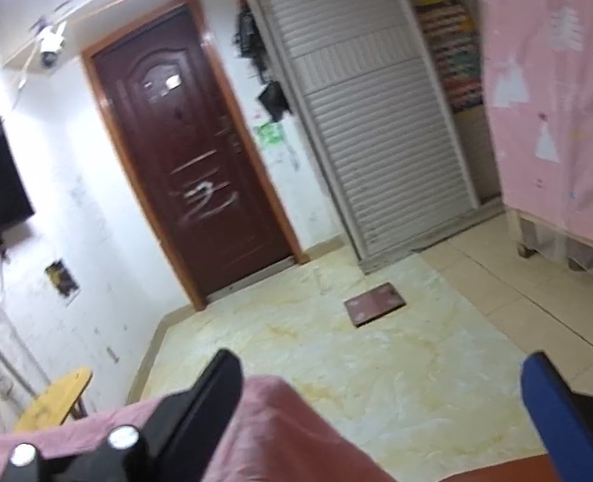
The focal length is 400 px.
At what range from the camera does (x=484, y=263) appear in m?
1.717

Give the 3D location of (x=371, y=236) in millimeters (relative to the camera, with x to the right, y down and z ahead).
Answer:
(404, -27, 2130)

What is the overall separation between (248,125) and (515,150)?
5.513 feet

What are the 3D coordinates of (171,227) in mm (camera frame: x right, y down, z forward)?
(-882, -100, 2691)

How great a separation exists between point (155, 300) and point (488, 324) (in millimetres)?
2275

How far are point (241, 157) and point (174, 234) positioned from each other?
27.79 inches

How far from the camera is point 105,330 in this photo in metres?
2.040

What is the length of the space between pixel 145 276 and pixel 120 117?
112.0 cm

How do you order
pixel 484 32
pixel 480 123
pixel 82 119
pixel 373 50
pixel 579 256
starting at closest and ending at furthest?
pixel 579 256 < pixel 484 32 < pixel 373 50 < pixel 480 123 < pixel 82 119

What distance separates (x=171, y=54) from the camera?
7.886ft

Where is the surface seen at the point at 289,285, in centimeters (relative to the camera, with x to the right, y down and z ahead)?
(-4.7, 27.8, 252.2)

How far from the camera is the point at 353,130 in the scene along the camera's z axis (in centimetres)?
196.0

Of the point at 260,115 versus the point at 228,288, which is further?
the point at 228,288

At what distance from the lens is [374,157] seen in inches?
78.92

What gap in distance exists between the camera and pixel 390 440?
3.534 ft

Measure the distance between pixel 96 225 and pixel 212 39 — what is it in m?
1.405

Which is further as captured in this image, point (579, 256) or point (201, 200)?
point (201, 200)

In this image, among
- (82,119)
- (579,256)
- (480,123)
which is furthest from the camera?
(82,119)

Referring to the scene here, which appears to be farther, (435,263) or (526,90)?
(435,263)

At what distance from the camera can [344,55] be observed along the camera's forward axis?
1.853 m

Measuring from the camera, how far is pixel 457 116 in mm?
2000

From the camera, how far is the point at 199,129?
2561mm

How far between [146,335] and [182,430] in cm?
265.0
